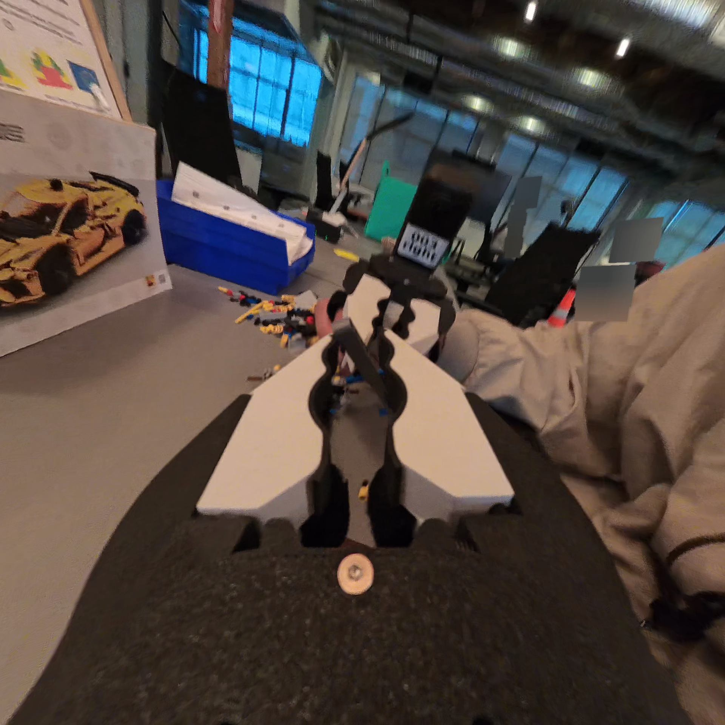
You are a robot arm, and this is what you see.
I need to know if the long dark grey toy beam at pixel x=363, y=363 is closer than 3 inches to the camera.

No.

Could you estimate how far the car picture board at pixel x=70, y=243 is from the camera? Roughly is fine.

11 inches.

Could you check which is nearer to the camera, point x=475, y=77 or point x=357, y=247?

Point x=357, y=247.

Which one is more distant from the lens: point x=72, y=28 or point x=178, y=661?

Point x=72, y=28.

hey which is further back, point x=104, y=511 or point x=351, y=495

Point x=351, y=495.

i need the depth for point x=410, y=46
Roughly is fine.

184 inches.

